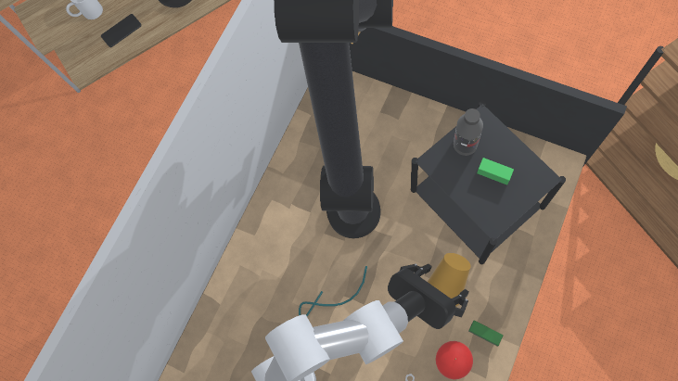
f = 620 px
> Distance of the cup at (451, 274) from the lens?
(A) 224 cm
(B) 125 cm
B
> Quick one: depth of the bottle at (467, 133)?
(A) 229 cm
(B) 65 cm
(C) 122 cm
C
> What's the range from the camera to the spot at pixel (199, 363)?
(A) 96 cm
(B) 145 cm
B
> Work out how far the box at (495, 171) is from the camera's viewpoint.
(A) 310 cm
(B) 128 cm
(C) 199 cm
B
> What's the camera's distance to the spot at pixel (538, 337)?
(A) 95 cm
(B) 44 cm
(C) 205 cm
C
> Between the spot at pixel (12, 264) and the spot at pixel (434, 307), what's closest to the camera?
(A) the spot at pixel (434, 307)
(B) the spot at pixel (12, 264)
A
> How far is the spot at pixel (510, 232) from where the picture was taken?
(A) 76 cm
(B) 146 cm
B
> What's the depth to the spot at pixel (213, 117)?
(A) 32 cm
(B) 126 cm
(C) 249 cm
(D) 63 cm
B
